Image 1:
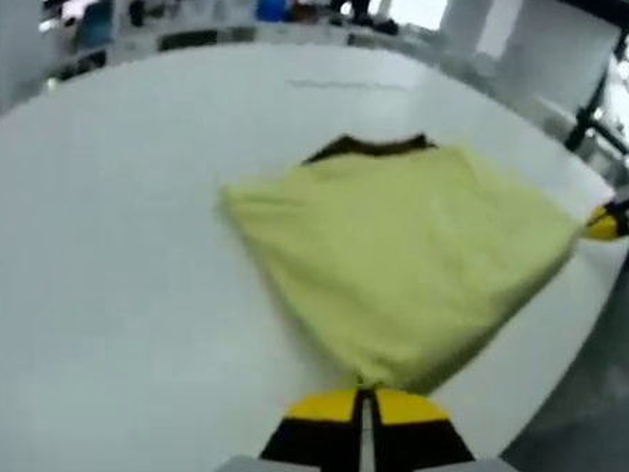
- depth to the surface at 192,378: 13.8 cm
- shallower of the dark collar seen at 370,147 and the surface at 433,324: the surface at 433,324
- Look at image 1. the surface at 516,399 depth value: 13.5 cm
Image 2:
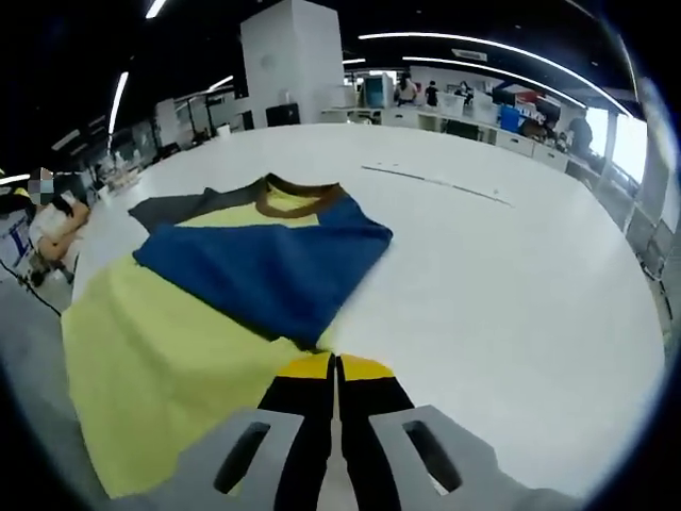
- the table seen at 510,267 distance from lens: 18.3 cm
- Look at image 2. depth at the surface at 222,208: 31.7 cm
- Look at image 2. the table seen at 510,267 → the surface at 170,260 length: 38.9 cm
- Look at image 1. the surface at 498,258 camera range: 21.0 cm
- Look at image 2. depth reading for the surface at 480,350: 12.6 cm
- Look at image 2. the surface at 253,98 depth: 254.6 cm
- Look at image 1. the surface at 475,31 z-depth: 304.3 cm
